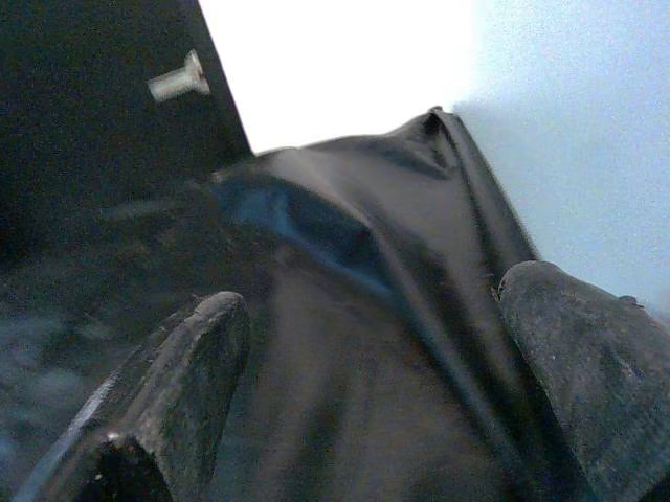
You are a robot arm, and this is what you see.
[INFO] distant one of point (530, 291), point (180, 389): point (530, 291)
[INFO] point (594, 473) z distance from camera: 71mm
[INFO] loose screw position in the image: (178, 77)
